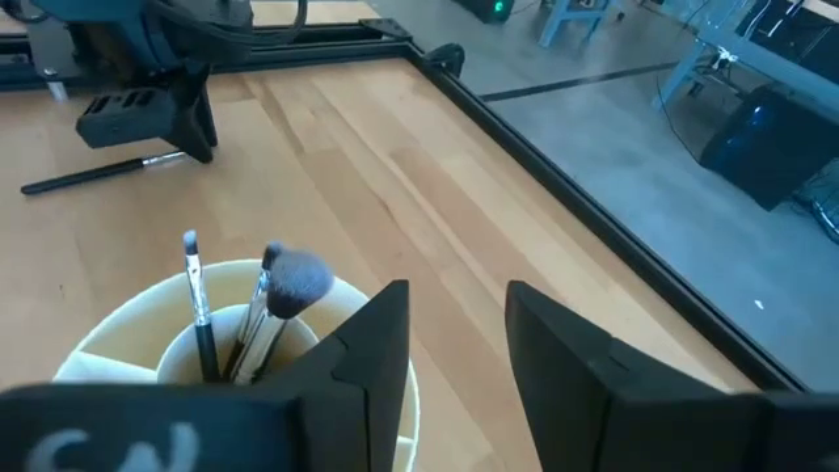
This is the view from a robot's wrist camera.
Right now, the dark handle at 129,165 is 15 inches from the gripper tips.
